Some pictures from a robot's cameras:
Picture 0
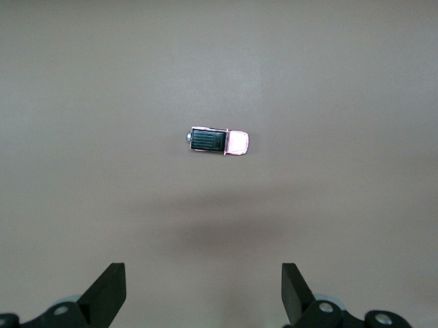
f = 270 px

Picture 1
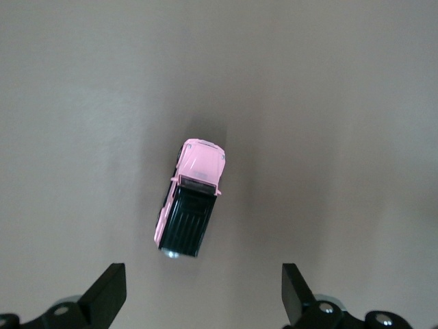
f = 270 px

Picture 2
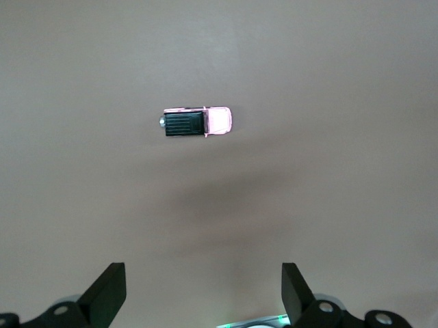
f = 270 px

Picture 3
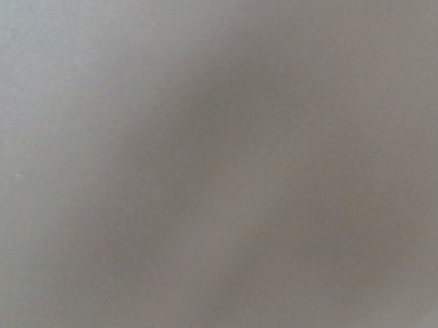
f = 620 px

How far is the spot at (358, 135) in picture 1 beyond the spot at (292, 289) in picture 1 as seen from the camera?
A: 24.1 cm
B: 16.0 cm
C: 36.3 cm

A

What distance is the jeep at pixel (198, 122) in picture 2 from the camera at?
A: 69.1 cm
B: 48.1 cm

B

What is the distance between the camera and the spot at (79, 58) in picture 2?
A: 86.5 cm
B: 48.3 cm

B

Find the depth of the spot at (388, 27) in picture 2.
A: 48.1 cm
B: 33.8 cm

A

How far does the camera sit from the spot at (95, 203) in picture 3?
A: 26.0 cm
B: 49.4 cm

B

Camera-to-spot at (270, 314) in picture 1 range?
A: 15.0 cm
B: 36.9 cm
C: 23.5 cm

B

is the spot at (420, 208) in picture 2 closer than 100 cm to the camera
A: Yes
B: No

A

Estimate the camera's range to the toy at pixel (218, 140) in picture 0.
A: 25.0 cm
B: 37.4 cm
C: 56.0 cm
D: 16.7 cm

C

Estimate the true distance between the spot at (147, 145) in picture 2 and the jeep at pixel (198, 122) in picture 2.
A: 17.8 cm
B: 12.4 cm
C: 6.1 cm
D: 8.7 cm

B

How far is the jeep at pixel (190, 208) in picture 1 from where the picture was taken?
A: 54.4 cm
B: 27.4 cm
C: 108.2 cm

B

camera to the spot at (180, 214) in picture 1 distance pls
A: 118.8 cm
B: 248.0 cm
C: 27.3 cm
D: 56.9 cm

C

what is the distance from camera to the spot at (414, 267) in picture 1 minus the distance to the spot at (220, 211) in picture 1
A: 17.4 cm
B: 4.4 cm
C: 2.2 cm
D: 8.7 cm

D

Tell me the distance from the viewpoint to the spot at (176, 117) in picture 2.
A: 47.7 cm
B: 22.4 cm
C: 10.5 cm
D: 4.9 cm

A

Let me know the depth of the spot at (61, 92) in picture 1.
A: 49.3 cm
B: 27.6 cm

B

